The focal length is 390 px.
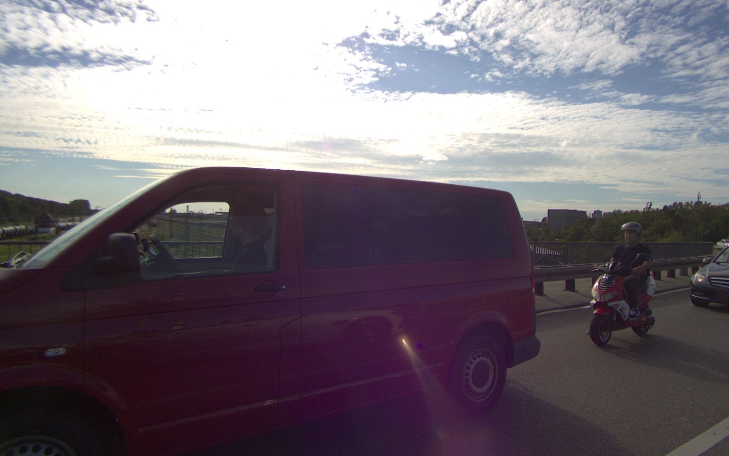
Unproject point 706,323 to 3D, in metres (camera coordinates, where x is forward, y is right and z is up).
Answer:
(6.78, 5.95, -1.60)

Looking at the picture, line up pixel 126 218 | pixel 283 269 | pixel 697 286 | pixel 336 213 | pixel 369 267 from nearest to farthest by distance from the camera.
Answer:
pixel 126 218 < pixel 283 269 < pixel 369 267 < pixel 336 213 < pixel 697 286

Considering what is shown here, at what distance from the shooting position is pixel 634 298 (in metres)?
5.81

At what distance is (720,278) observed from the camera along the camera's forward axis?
26.6 feet

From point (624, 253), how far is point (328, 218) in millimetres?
4716

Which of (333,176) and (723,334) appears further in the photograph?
(723,334)

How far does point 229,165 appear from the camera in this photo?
2.61m

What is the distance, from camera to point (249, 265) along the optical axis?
2676 millimetres

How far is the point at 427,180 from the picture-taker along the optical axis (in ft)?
10.8

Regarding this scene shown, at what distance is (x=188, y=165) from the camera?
7.95 ft

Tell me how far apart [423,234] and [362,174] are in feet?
2.40

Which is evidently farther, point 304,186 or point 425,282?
point 425,282

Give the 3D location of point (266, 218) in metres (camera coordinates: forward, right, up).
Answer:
(2.83, -0.70, 0.07)

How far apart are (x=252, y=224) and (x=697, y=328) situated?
7.37 m

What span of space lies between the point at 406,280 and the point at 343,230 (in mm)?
1796

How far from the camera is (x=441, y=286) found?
310cm

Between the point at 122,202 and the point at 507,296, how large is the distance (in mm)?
3039

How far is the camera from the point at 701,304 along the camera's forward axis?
842 cm

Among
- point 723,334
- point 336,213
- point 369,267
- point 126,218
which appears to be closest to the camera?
point 126,218

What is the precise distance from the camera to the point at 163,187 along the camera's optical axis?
2.32m

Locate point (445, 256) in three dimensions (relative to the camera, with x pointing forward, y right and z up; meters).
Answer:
(3.20, 0.66, -0.22)

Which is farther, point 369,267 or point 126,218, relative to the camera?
point 369,267

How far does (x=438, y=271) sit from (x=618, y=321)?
13.7ft
